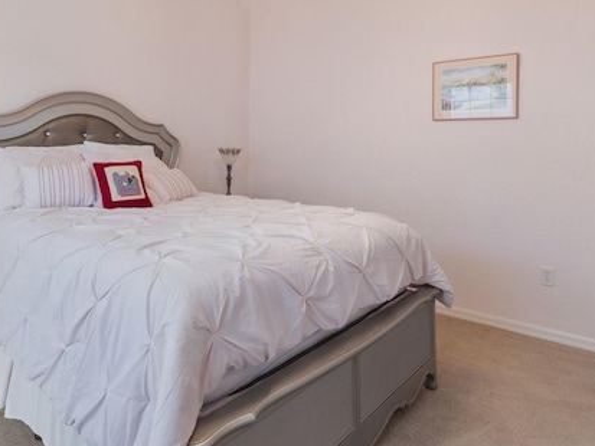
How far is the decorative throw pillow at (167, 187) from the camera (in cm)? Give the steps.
Endpoints: (147, 190), (196, 190)
Real size ≈ 33.4 cm
Size in pixels = 196 - 147 = 49 px
Focal length ≈ 470 px
Distance from the camera = focal length × real size / size in pixels = 470 × 33.4 / 49 = 320.4 cm
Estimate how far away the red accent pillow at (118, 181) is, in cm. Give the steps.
Endpoints: (92, 164), (152, 206)
Real size ≈ 44.2 cm
Size in pixels = √((152 - 92)² + (206 - 164)²) = 73 px
Distance from the camera = focal length × real size / size in pixels = 470 × 44.2 / 73 = 284.6 cm
